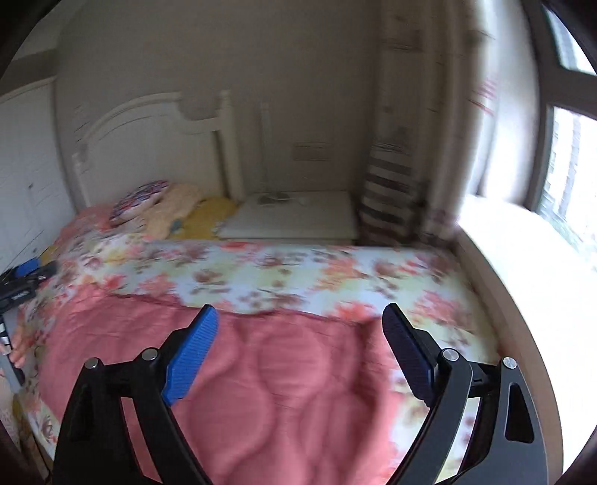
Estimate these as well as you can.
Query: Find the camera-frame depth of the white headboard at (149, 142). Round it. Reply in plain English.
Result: Looks like 40 in.
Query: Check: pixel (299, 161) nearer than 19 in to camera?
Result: Nope.
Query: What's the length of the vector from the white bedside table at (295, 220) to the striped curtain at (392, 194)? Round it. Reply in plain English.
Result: 15 in
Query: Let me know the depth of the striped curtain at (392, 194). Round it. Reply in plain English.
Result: It's roughly 29 in from the lens.
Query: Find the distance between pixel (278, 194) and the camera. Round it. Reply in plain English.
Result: 43 in or so.
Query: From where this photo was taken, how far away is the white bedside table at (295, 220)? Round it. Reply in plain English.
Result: Maybe 34 in.
